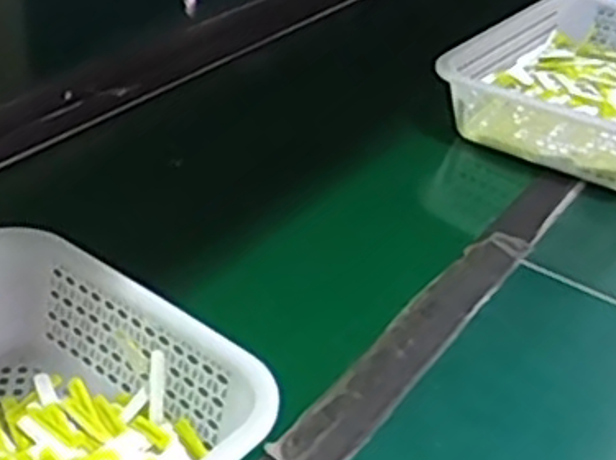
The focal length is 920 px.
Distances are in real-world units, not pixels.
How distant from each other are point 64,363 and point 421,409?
0.25m

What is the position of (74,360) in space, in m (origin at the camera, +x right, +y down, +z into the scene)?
(-0.160, 0.090, 0.642)

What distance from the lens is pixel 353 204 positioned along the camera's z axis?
1.03 meters

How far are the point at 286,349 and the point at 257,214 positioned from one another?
0.16 meters

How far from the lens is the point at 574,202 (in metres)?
0.88

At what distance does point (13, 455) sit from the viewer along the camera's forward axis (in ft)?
1.80

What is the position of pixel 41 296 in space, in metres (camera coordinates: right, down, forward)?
(-0.183, 0.046, 0.645)

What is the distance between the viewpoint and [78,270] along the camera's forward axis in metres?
0.62

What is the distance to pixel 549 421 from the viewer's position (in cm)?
63.5

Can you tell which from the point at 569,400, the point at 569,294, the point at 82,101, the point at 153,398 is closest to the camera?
the point at 153,398

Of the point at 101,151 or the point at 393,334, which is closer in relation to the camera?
the point at 393,334

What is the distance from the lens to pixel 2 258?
63.4 centimetres

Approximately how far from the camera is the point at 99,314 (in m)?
0.62

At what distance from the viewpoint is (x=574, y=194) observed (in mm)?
905

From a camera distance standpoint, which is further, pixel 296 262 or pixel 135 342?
pixel 296 262

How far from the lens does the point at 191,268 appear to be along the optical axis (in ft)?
3.44

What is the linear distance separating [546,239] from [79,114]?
48.8 centimetres

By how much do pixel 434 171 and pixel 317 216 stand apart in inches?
5.63

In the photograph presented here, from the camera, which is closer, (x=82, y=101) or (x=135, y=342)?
(x=135, y=342)

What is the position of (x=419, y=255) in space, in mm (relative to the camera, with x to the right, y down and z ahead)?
(124, 28, 1010)

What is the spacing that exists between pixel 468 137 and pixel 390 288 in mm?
189

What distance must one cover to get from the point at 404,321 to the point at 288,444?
161 millimetres

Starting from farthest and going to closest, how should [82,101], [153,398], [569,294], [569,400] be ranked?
[82,101]
[569,294]
[569,400]
[153,398]
